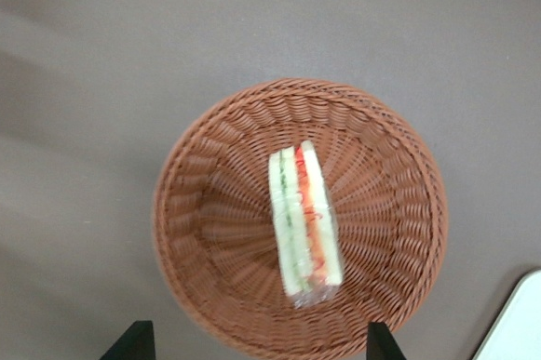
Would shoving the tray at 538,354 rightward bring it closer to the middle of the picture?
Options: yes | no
no

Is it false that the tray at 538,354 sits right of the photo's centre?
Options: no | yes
no

